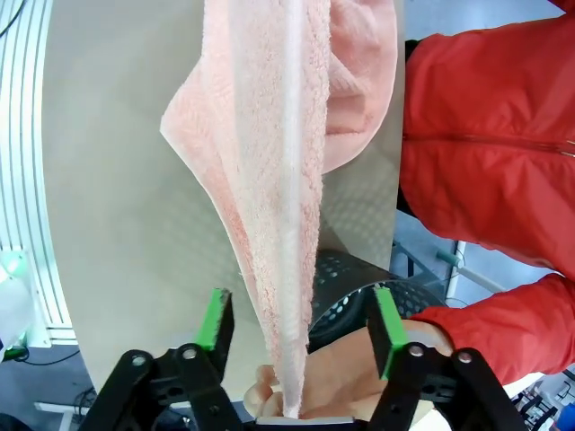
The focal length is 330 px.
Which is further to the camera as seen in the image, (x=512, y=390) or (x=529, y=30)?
(x=512, y=390)

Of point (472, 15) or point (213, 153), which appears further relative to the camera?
point (472, 15)

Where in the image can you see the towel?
[278, 206]

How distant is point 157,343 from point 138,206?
24.8 cm

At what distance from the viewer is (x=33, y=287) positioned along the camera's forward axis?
1.773ft

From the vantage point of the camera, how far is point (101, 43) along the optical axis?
0.369m

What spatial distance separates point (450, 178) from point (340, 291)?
0.849 feet

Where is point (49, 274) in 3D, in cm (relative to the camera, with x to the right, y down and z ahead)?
(-50.9, 11.4, 55.3)

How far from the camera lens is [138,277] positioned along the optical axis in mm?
478

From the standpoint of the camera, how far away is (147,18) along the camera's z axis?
37.9 centimetres

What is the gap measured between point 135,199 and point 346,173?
34.0cm

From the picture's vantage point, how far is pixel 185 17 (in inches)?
15.57

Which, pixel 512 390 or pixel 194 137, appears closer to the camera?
pixel 194 137

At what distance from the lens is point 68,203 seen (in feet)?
1.362

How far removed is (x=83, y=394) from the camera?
4.746 ft

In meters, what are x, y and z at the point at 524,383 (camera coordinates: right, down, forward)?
(1.085, 0.752, 1.073)

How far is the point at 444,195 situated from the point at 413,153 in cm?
9.5

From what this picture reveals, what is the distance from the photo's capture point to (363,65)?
47.9cm
